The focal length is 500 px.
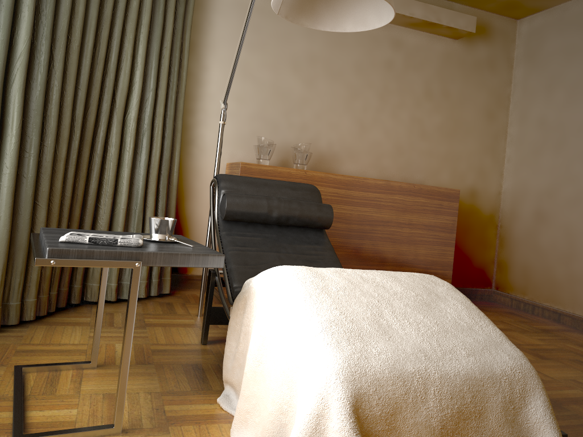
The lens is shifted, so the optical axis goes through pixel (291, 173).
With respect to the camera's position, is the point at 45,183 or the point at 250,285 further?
the point at 45,183

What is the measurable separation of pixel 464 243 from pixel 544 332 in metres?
1.05

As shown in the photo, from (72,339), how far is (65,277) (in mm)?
512

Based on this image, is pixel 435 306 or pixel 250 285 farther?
pixel 250 285

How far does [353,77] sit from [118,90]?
1842 millimetres

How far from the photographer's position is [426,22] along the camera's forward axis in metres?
3.90

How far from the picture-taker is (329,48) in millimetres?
3841

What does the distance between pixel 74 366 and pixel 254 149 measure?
1.80 meters

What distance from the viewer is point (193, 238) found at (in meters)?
3.49

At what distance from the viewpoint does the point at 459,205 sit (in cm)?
424

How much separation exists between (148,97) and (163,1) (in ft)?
1.92

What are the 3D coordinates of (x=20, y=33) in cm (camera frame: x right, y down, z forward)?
(-118, -61, 219)

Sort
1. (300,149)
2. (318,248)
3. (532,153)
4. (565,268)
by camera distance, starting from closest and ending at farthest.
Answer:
(318,248)
(300,149)
(565,268)
(532,153)

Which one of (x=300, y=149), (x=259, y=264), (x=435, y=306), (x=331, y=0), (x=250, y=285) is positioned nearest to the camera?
(x=435, y=306)

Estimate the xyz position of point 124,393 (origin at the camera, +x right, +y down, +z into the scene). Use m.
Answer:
(-0.48, 0.63, 1.44)

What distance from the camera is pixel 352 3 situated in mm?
2013

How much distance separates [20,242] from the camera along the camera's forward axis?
2.25 m

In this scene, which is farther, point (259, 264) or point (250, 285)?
point (259, 264)

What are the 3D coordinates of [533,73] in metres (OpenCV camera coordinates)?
(2.03, -0.84, 4.22)

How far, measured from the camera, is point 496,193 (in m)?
4.37

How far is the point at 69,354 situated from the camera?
2.01 meters

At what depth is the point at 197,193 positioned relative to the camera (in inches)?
138

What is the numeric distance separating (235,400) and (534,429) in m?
0.92
